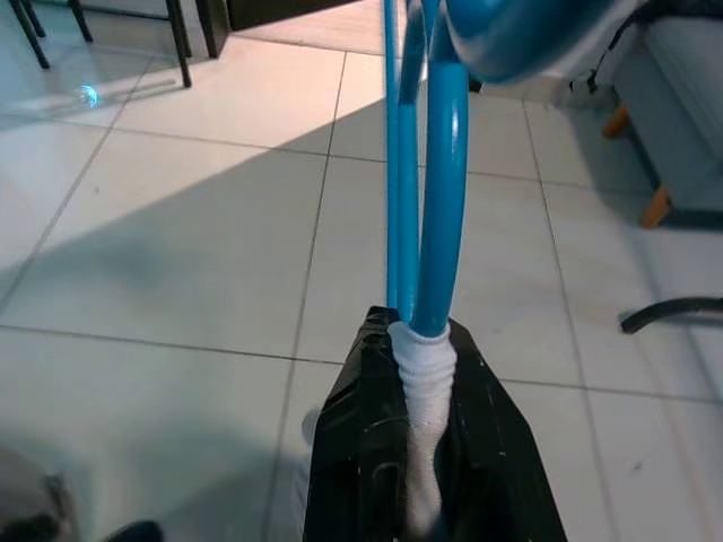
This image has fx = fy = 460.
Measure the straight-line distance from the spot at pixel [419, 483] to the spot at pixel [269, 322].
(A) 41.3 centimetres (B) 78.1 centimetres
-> B
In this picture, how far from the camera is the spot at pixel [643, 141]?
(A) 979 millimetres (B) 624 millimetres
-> A
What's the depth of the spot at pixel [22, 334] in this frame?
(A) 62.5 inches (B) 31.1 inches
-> B
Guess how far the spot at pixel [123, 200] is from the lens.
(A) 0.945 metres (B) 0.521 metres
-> A
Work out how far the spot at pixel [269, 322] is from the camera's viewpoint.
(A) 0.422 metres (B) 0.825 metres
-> B
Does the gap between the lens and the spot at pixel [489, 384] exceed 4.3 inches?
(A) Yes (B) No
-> B
